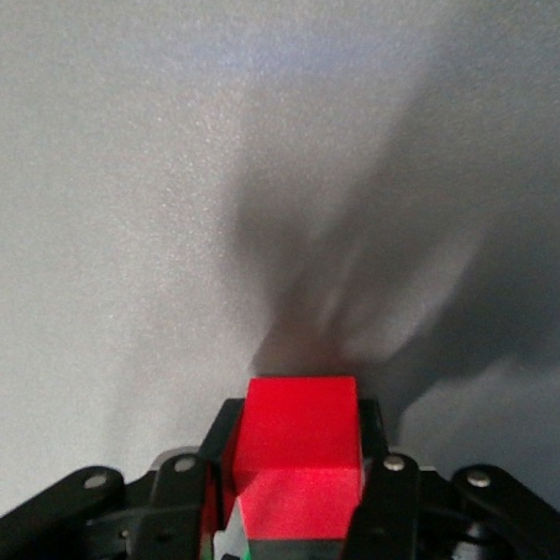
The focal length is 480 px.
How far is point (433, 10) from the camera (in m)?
0.101
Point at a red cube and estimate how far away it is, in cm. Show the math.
Position in the image: (298, 461)
Opposite edges: (234, 458), (360, 458)
Size in pixels = 360 - 234 = 126 px
Actual size ≈ 3.3 cm
Depth = focal length · actual size / size in pixels = 480 · 3.3 / 126 = 12.6 cm
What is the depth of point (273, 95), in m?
0.113
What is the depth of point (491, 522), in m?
0.096
